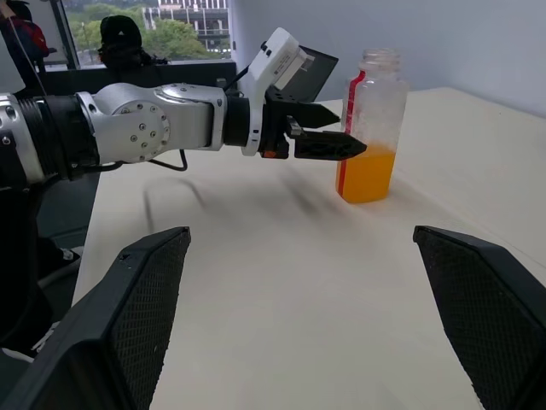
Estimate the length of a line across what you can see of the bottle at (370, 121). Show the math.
Actual size ≈ 16.1 cm
Edges: (355, 202), (385, 49)
Size in the image = √((385 - 355)² + (202 - 49)²) = 156 px
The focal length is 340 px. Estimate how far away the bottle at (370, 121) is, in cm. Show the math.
Depth = focal length · actual size / size in the image = 340 · 16.1 / 156 = 35.1 cm
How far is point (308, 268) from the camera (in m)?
0.295
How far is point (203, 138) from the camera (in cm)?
33.4
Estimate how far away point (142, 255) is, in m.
0.075
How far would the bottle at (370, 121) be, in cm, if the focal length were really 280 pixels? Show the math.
Depth = focal length · actual size / size in the image = 280 · 16.1 / 156 = 28.9 cm
